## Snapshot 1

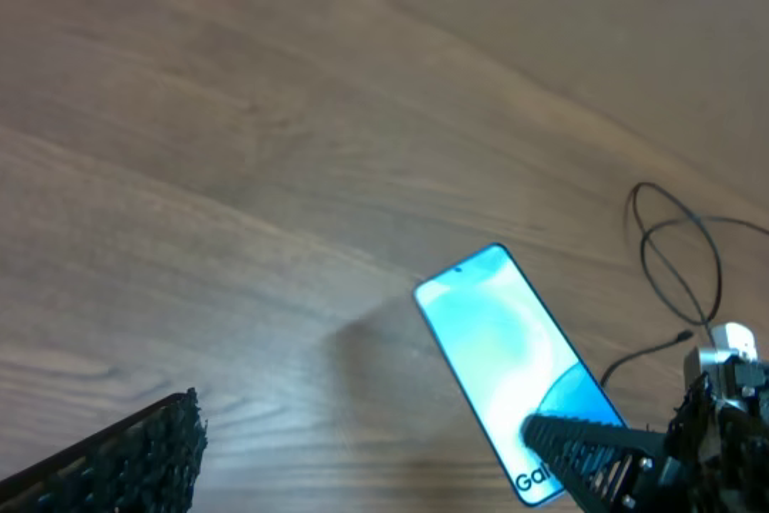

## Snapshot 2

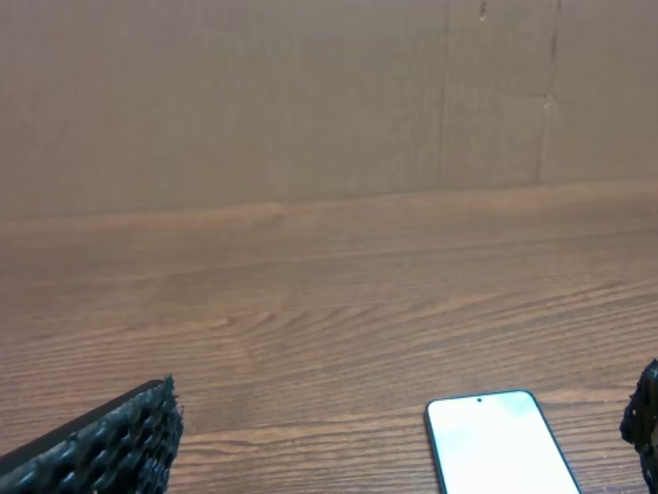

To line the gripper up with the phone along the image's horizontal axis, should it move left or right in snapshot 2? Right.
